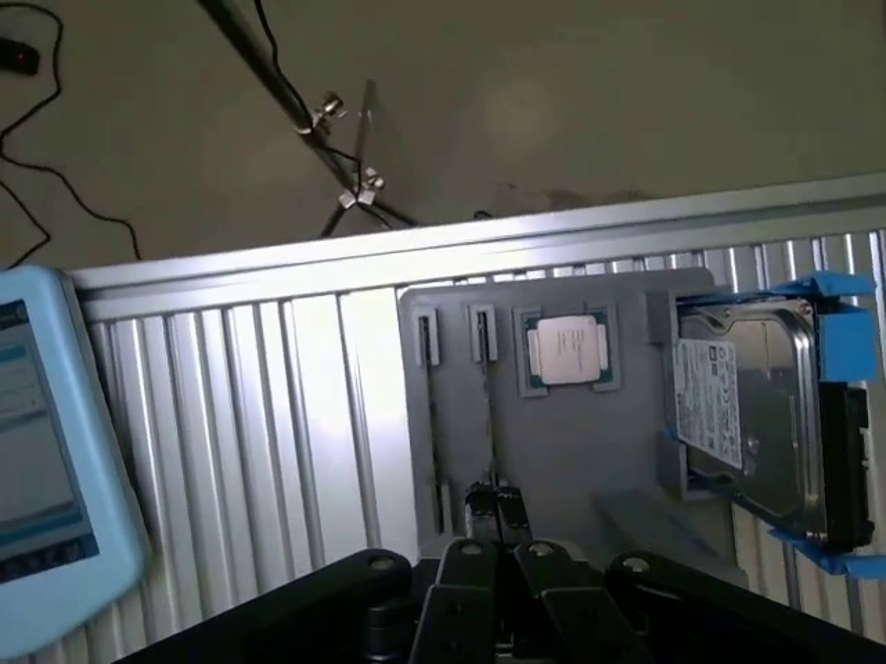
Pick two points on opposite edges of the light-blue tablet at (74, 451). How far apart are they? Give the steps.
Real span ≈ 20.4 cm
Endpoints: (74, 291), (74, 627)
Span in pixels = 627 − 291 = 336 px
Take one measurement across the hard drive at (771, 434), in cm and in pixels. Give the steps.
Real span ≈ 9.8 cm
Endpoints: (765, 300), (776, 524)
Span in pixels = √((776 − 765)² + (524 − 300)²) = 224 px
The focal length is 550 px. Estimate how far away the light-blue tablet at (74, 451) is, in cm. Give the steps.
Distance = focal length × real span / span in pixels = 550 × 20.4 / 336 = 33.4 cm
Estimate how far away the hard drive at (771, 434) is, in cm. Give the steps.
Distance = focal length × real span / span in pixels = 550 × 9.8 / 224 = 24.1 cm
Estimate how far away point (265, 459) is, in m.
0.362
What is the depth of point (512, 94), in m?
1.199
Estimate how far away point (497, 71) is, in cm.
119.8
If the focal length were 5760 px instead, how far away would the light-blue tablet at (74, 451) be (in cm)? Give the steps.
Distance = focal length × real span / span in pixels = 5760 × 20.4 / 336 = 349.7 cm
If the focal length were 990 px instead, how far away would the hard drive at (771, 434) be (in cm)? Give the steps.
Distance = focal length × real span / span in pixels = 990 × 9.8 / 224 = 43.3 cm
